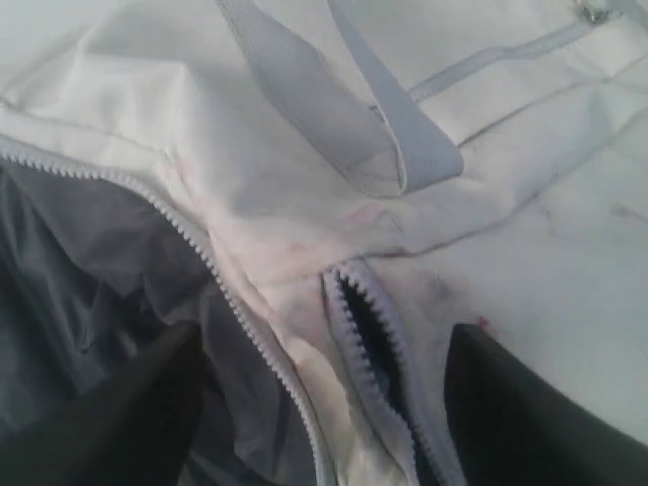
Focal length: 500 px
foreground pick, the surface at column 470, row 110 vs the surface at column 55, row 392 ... The surface at column 55, row 392.
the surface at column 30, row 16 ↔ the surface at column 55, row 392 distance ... 0.188 m.
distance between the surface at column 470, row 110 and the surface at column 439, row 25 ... 0.065 m.
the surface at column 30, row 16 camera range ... 0.259 m.
